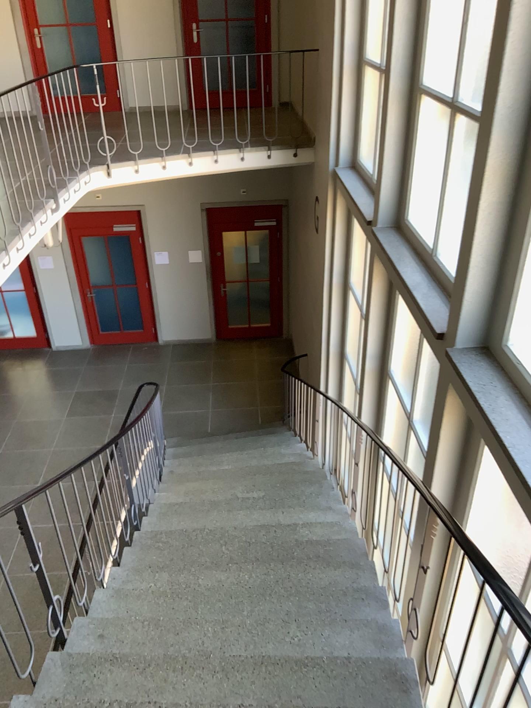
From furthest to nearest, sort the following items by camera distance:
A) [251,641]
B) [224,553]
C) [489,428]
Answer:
1. [224,553]
2. [251,641]
3. [489,428]

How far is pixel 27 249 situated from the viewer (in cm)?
441

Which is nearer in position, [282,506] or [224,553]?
[224,553]

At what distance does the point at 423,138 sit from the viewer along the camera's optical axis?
3.64m

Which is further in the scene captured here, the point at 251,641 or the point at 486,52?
the point at 251,641

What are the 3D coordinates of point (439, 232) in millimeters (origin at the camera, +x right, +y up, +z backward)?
(992, 645, -3344)

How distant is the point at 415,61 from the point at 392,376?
208 cm

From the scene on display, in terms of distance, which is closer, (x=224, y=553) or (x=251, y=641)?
(x=251, y=641)

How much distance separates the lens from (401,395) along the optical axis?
425cm

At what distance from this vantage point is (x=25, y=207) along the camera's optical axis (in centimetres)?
429

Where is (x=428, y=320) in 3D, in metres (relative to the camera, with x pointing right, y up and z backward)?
(0.85, 0.13, -3.05)

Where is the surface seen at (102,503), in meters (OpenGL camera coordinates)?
(-0.96, -0.93, -3.51)

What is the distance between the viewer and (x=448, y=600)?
2.18 meters

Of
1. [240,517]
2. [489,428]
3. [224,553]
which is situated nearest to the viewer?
[489,428]

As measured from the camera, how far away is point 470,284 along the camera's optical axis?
8.54 feet

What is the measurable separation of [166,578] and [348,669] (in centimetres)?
133

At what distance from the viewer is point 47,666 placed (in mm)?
2516

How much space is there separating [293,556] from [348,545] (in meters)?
0.42

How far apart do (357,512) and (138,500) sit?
67.2 inches

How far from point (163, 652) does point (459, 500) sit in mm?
1602

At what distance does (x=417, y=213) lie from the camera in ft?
12.2

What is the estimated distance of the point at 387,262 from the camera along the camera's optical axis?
3965 millimetres

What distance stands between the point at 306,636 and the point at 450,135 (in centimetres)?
266
